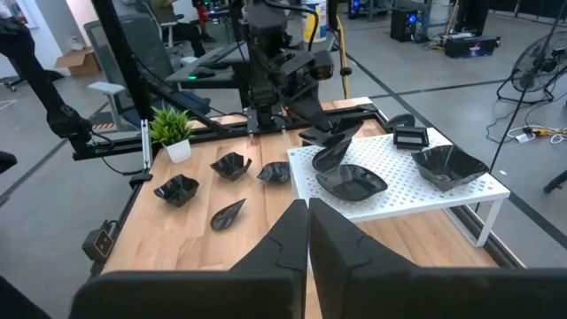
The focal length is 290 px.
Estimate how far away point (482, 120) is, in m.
2.485
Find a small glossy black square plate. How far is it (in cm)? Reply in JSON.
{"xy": [349, 182], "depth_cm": 45.5}
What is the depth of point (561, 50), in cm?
248.5
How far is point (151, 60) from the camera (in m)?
1.977
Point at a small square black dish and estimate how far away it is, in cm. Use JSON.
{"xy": [447, 167], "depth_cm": 48.1}
